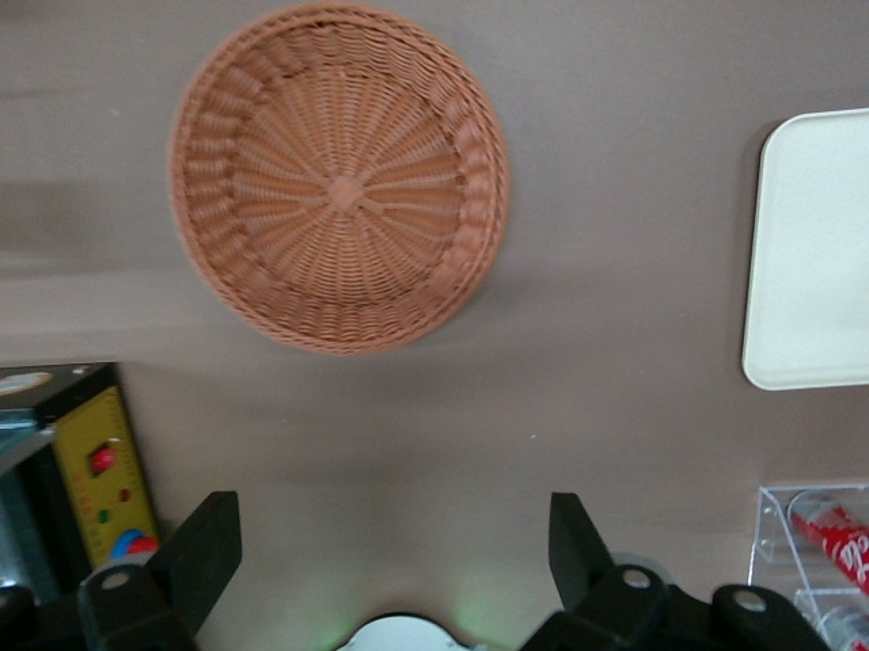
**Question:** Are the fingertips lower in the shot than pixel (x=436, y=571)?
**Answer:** No

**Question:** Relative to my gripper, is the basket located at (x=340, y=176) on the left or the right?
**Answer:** Left

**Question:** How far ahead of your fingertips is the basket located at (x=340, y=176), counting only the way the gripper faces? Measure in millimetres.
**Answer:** 352 millimetres

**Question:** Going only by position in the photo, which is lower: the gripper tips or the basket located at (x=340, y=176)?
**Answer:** The gripper tips

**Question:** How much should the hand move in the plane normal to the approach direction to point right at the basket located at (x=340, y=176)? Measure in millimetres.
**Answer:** 77 millimetres to the left, then 140 millimetres up

